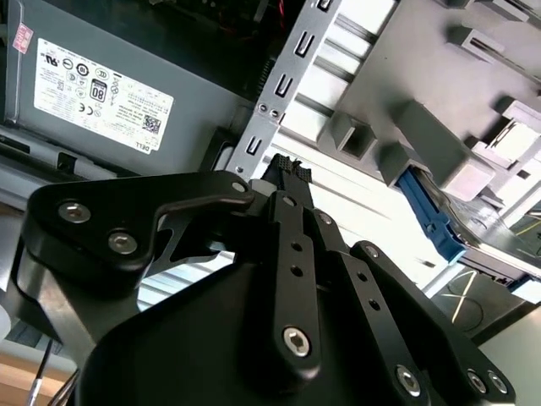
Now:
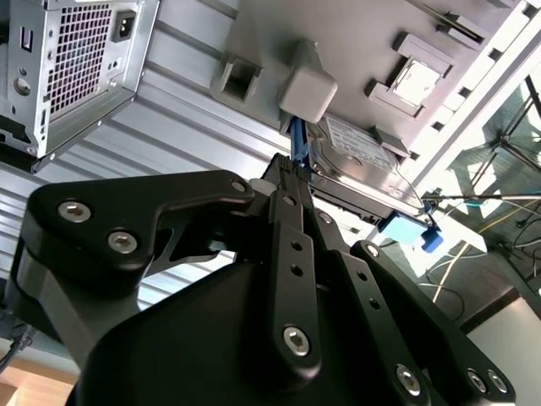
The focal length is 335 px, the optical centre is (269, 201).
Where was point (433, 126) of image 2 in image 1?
[518, 174]
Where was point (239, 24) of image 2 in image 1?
[355, 87]
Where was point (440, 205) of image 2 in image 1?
hidden
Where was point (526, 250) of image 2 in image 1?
out of view
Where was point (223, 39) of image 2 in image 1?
[336, 99]
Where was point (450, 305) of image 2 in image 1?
[470, 314]
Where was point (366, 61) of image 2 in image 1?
[468, 120]
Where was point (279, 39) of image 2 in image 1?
[389, 100]
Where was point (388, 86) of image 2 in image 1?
[487, 143]
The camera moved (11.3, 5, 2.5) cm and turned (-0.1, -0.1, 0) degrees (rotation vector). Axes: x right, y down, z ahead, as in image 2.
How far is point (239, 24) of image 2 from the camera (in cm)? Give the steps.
Match in image 1: (355, 87)
Lens distortion: small
Without the rotation = (355, 87) rotated by (0.1, 0.1, 0) degrees = (356, 86)
Disparity in x = 356 - 239 = 117 px
Pixels from centre = 356 - 269 = 87 px
Depth = (focal length * move right - pixels from centre * move ahead) / disparity = (335 * 11.3 - 87 * 2.5) / 117 = (3785.5 - 217.5) / 117 = 3568 / 117 = 30.5 cm
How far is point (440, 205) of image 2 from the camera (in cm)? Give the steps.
Match in image 1: hidden, so can't triangulate
Estimated depth ≈ 129.8 cm
